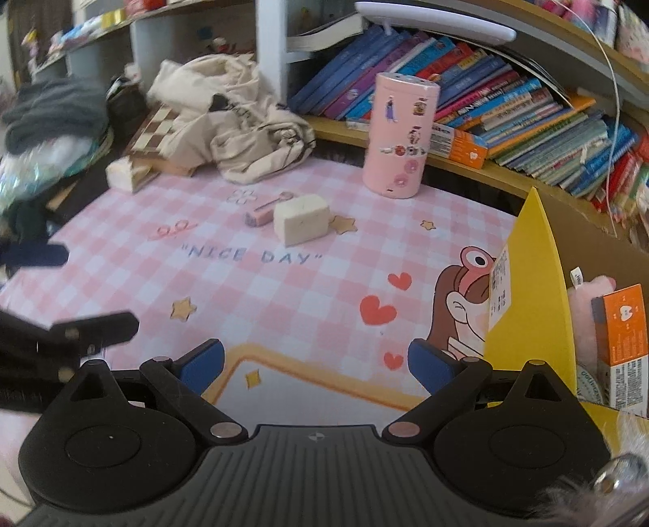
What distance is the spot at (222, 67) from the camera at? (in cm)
About 41.4 cm.
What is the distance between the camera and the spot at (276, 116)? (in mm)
The camera is 416 mm from the spot at (276, 116).
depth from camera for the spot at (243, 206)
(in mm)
Roughly 374 mm.
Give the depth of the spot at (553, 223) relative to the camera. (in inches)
The depth is 9.0 in.
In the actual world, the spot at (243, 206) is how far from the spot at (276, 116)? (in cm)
The distance is about 16.0 cm.
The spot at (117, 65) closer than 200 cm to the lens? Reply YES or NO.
YES.
